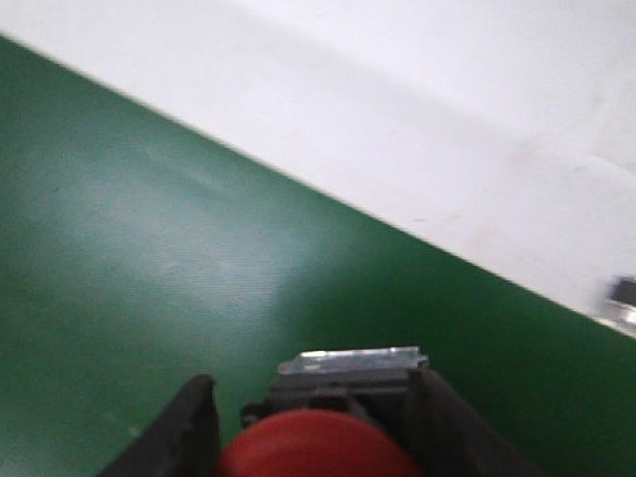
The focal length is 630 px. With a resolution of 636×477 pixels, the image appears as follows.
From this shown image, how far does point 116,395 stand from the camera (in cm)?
23.3

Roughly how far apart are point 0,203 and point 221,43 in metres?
0.136

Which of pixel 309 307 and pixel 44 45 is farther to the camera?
pixel 44 45

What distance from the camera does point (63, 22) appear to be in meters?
0.321

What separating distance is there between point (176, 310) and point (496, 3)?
21.6cm

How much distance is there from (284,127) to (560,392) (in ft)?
0.568

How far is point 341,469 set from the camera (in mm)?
90

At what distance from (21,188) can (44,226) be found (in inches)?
0.69

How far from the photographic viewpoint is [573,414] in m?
0.227

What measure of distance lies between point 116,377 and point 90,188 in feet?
0.235

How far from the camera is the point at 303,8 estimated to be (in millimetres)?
319

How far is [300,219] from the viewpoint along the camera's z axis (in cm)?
23.6

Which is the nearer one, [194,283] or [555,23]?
[194,283]

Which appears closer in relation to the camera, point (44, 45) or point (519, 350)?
point (519, 350)

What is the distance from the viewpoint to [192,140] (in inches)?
9.44

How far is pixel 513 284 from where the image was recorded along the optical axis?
231 mm

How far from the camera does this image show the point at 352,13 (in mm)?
318

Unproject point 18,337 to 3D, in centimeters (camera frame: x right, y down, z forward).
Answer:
(-11.2, 3.7, 23.5)

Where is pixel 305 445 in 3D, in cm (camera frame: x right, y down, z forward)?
(-0.2, 3.0, 9.1)

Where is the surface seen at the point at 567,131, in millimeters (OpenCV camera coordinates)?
(120, -51, 310)
